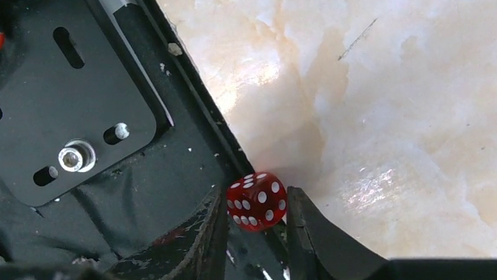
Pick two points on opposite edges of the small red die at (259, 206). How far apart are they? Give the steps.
Actual size ≈ 2.1 cm
Edge pixels: (245, 177), (269, 226)
Size in the image = √((269 − 245)² + (226 − 177)²) = 55 px
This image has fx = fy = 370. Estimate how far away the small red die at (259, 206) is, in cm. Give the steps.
Depth = focal length × actual size ÷ size in the image = 370 × 2.1 ÷ 55 = 14.1 cm
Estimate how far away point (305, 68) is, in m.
0.143
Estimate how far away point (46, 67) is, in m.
0.138
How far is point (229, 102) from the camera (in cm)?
14.8
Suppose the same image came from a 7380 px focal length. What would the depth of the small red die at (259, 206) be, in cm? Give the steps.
Depth = focal length × actual size ÷ size in the image = 7380 × 2.1 ÷ 55 = 281.8 cm
